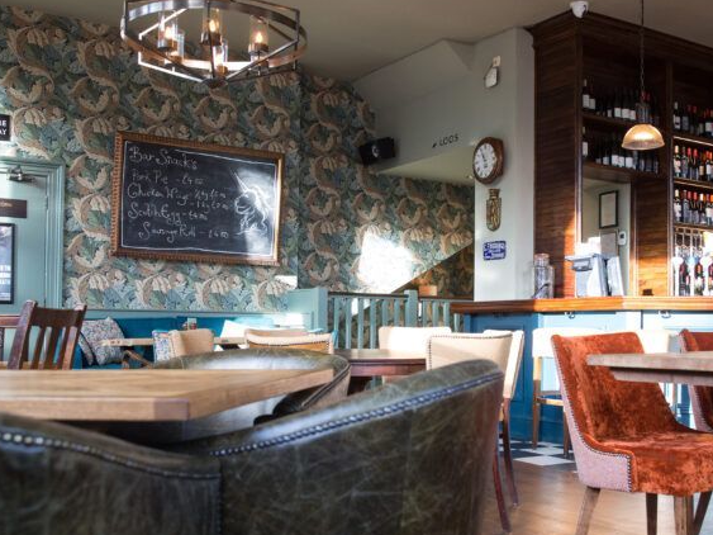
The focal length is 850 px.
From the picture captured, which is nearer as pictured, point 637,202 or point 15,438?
point 15,438

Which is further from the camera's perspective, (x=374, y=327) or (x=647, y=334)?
(x=374, y=327)

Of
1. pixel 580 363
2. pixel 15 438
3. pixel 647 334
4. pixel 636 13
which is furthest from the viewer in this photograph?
pixel 636 13

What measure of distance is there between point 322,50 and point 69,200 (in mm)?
2677

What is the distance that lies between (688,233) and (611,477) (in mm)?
6138

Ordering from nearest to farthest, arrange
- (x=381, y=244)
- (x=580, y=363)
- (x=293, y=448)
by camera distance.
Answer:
1. (x=293, y=448)
2. (x=580, y=363)
3. (x=381, y=244)

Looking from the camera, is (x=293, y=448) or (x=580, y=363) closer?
(x=293, y=448)

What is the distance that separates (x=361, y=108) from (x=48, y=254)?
359cm

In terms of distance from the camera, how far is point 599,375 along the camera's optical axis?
2932 mm

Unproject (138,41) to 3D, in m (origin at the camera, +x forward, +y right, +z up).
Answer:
(4.23, -1.01, 1.06)

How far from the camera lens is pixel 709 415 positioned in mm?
3216

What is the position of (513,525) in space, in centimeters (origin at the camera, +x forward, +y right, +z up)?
(367, 70, -114)

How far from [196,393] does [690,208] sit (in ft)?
24.7

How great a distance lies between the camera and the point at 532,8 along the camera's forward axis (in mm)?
7014

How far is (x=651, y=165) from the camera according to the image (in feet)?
25.3

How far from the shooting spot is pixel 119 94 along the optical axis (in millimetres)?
7721

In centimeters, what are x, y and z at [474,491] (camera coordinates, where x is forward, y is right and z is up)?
(137, 19, -37)

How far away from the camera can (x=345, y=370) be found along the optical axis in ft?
6.96

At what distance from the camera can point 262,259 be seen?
8199mm

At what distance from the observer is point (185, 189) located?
790cm

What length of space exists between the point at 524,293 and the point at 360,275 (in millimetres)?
2317

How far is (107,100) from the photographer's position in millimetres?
7664

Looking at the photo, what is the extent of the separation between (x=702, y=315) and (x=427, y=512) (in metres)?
4.81
